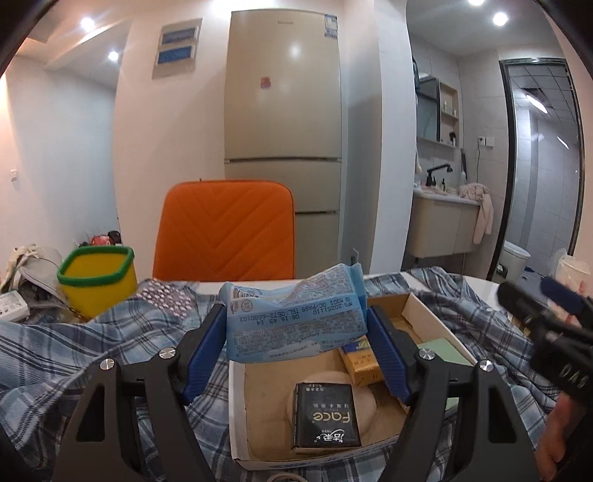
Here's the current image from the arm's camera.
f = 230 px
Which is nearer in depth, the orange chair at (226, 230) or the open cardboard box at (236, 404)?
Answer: open cardboard box
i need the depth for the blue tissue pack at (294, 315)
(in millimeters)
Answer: 105
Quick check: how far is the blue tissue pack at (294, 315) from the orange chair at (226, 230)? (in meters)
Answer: 0.403
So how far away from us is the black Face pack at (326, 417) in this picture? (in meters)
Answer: 0.137
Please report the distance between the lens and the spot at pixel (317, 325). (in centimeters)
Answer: 10.5
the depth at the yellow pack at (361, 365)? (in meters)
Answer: 0.185
